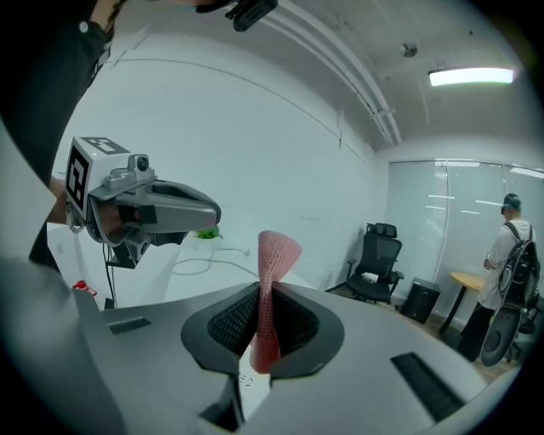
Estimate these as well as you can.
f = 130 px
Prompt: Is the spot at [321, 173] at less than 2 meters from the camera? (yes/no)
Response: Yes

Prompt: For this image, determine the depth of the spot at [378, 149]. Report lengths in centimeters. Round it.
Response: Estimated at 205 centimeters.

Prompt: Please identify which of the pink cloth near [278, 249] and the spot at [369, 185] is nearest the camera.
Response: The pink cloth near [278, 249] is nearer.

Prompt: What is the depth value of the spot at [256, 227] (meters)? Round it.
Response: I'd say 1.01 meters.

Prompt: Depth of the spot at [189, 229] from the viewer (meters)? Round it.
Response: Around 0.11 meters.

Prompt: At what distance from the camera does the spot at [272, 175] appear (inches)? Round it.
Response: About 40 inches from the camera.

